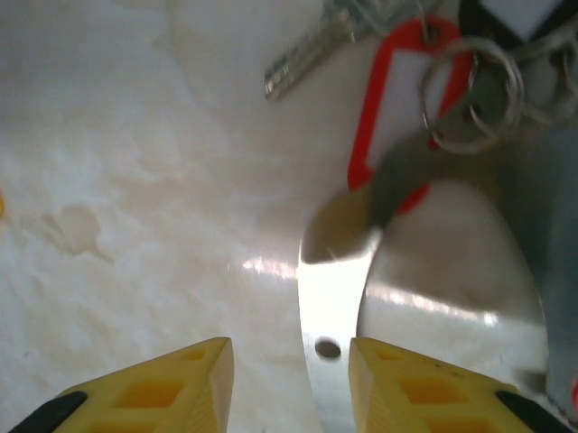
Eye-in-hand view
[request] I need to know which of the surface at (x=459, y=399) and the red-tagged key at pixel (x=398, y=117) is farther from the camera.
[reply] the red-tagged key at pixel (x=398, y=117)
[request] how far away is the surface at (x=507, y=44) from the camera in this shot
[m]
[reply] about 0.07 metres
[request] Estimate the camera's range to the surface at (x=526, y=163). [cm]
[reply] about 8 centimetres
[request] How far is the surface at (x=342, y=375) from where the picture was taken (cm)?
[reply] about 13 centimetres
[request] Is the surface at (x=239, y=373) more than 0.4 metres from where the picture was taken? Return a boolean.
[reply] false
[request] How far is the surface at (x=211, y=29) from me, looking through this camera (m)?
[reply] about 0.10 metres
